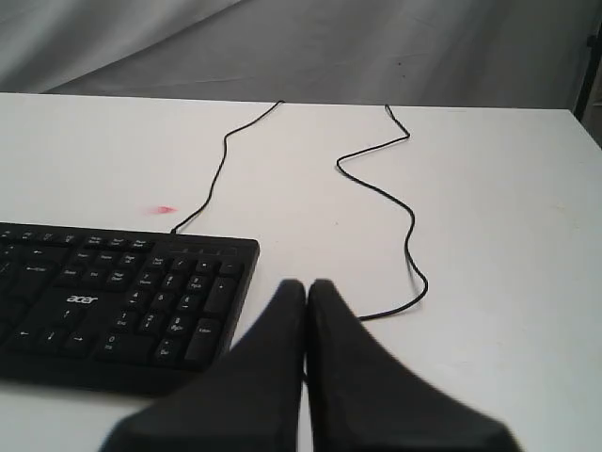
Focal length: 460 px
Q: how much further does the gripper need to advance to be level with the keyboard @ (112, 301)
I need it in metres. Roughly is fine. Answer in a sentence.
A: The axial distance from the jaws to the keyboard @ (112, 301) is 0.19 m.
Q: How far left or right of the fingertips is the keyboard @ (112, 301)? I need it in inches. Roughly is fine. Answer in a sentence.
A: The TCP must translate sideways to align with the keyboard @ (112, 301), by 5 in left.
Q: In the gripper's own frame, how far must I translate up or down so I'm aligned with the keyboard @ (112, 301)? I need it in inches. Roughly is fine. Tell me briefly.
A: It's 4 in down in the gripper's frame.
